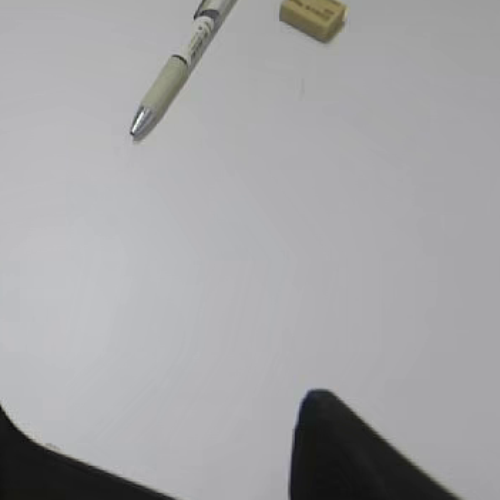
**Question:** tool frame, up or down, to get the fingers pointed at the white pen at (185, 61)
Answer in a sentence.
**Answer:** In the gripper frame, the vertical direction toward the white pen at (185, 61) is up.

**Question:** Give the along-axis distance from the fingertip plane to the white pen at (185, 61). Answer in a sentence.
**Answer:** In the pointing direction, the distance still to close between the jaws and the white pen at (185, 61) is 30.7 centimeters.

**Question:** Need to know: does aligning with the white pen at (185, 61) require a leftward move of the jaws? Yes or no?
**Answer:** No.

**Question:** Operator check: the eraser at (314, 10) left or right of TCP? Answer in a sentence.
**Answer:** With respect to the fingers, the eraser at (314, 10) is located on the right.

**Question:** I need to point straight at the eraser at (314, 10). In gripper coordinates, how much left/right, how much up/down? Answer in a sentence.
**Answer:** To center the eraser at (314, 10) on the tool axis, the gripper moves 9.7 centimeters to the right and 5.9 centimeters up.

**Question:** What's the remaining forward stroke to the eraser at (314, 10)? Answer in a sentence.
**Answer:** To be level with the eraser at (314, 10), the gripper must still advance 32.3 centimeters.

